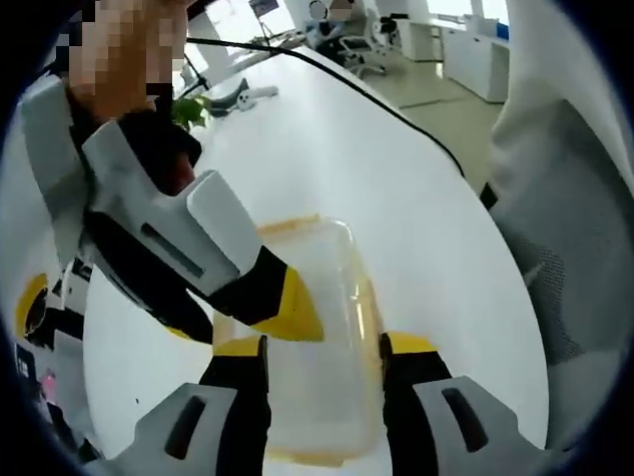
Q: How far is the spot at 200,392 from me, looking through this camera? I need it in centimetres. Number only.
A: 5
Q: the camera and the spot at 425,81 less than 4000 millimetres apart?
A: Yes.
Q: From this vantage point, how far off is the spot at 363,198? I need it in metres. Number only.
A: 0.24
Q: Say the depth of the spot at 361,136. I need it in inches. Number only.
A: 12
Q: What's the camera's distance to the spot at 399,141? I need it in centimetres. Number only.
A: 28
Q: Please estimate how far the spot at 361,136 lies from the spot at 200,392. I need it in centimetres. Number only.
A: 35
